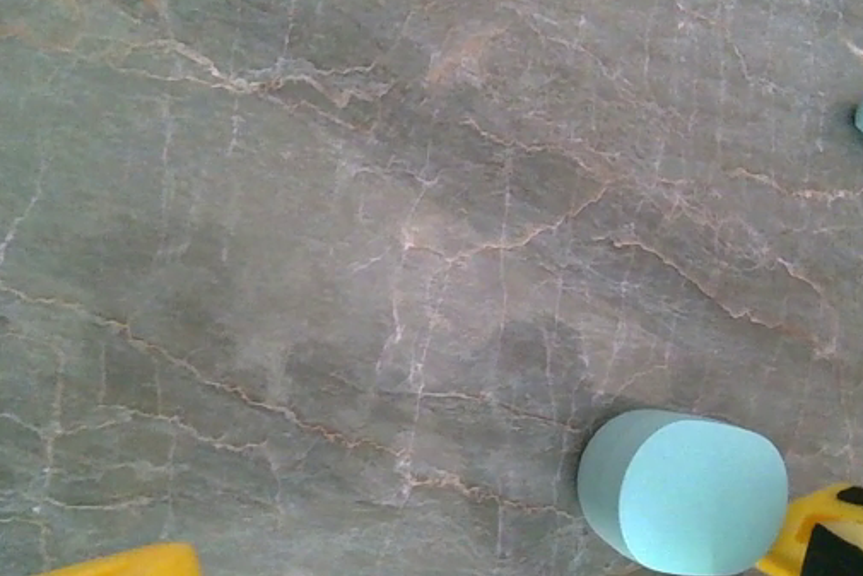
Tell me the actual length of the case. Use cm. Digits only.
5.9
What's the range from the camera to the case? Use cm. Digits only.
17.0
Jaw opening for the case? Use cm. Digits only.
4.0
